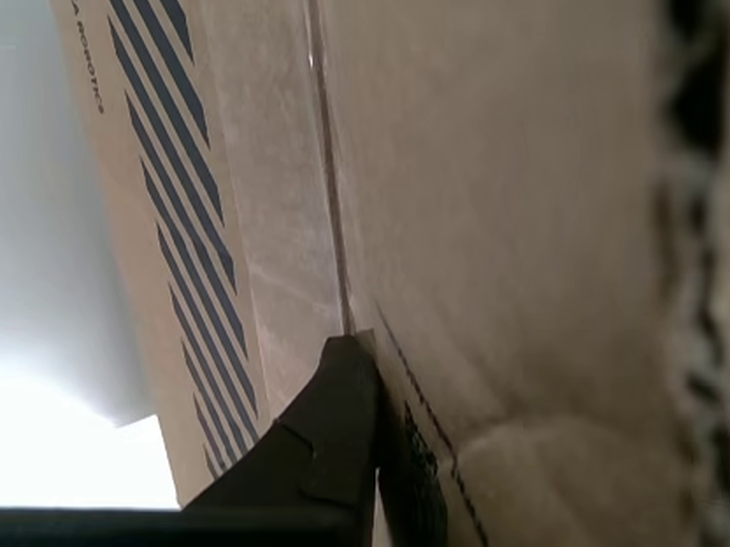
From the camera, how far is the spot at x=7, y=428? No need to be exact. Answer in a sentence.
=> From the viewpoint of this photo, the spot at x=7, y=428 is 18cm away.
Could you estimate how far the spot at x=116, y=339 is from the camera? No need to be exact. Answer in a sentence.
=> The spot at x=116, y=339 appears at a camera distance of 20cm.
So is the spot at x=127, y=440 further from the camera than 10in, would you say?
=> nope
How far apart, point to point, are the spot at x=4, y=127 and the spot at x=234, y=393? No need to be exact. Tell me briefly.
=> Straight-line distance, the spot at x=4, y=127 to the spot at x=234, y=393: 9cm.
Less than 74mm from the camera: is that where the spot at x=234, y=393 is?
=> nope
